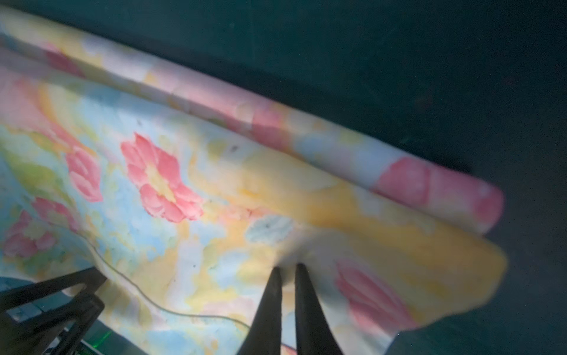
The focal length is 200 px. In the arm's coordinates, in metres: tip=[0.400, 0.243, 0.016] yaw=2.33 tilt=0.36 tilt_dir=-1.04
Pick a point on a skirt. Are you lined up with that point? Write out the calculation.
Skirt: pixel (160, 181)
Spot straight below the gripper: (293, 285)
Error right in the picture ≈ -0.070 m
Error up in the picture ≈ 0.041 m
Picture right, in the arm's axes = (cos(yaw), sin(yaw)) = (cos(2.33), sin(2.33)) = (-0.688, 0.725)
Picture up, in the arm's axes = (-sin(yaw), cos(yaw)) = (-0.725, -0.688)
Move = error right × picture right + error up × picture up = -0.070 × (-0.688, 0.725) + 0.041 × (-0.725, -0.688) = (0.018, -0.079) m
Goal = tip + move = (0.400, 0.243) + (0.018, -0.079) = (0.418, 0.164) m
Distance to move = √(0.018² + (-0.079)²) = 0.081 m
Lined up (within 0.02 m)? 0.081 ≥ 0.02, so no
